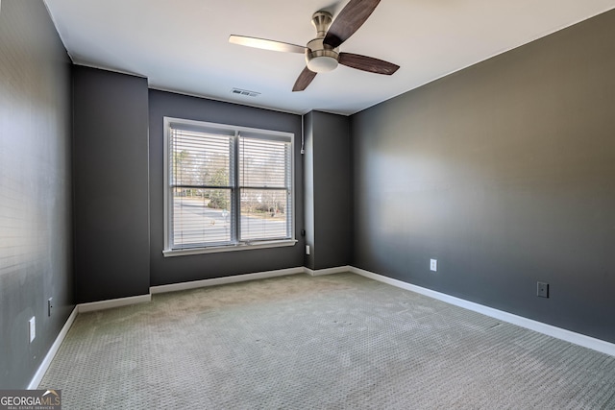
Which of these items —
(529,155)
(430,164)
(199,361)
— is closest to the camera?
(199,361)

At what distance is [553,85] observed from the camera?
2389 mm

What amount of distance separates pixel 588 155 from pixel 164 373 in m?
3.37

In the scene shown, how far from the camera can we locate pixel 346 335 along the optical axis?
7.89ft

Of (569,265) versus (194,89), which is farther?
(194,89)

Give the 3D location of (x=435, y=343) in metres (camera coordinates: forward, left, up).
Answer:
(2.27, -0.99, -1.07)

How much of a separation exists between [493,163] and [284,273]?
3.00m

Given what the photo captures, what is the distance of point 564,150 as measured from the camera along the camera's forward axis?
7.66 feet

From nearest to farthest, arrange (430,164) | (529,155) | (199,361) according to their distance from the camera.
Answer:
(199,361), (529,155), (430,164)

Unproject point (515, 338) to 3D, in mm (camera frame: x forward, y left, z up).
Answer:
(2346, -1662, -1067)

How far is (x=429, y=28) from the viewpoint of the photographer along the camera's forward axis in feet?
7.67

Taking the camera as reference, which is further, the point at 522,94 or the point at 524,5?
the point at 522,94

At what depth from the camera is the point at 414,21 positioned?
2.25m

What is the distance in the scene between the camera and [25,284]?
5.35 ft

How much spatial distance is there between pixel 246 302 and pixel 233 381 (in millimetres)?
1431

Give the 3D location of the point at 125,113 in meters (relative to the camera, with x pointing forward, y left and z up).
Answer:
(3.14, 1.95, 0.98)

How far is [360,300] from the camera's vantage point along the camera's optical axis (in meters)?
3.28

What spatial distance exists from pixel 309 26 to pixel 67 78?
2.30m

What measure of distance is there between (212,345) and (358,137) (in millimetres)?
3412

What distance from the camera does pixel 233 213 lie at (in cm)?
407

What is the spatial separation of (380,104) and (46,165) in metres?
3.65

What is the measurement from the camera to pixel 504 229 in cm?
271

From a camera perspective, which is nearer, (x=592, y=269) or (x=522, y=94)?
(x=592, y=269)
